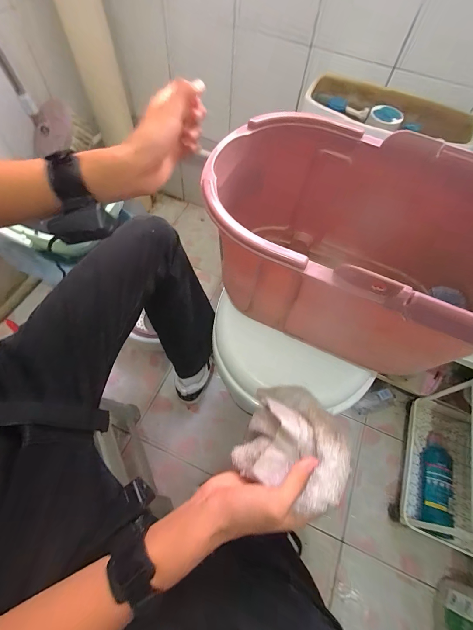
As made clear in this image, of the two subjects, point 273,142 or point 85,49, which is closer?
point 273,142

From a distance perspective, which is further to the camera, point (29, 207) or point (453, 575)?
point (453, 575)

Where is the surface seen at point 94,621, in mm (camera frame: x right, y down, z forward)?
(-120, 259, 245)

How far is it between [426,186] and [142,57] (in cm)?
90.4

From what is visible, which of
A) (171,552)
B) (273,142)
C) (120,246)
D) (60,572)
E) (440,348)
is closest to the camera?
(171,552)

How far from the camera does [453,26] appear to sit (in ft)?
2.004

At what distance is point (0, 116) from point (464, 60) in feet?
3.593

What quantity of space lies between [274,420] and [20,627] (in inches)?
10.84

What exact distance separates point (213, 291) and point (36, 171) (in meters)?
0.764

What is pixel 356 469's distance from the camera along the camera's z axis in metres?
0.805

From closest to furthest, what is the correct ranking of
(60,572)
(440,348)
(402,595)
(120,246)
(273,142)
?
(60,572) → (440,348) → (273,142) → (120,246) → (402,595)

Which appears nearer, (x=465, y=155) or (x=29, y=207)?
(x=29, y=207)

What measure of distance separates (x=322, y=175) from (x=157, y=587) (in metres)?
0.561

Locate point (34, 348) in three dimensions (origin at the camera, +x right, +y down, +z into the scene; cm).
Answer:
(-31.8, 5.3, 45.7)

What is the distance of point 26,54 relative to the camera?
736 millimetres

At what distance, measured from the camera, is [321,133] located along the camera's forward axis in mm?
428

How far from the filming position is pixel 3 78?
68.0cm

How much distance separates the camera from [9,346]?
0.443m

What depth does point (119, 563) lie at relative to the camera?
25.5cm

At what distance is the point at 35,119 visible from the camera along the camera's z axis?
75.9 cm

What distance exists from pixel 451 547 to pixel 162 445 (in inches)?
29.13

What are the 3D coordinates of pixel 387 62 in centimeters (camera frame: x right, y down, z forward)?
(35.9, -60.3, 69.1)

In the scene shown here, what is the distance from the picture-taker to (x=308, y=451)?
11.87 inches
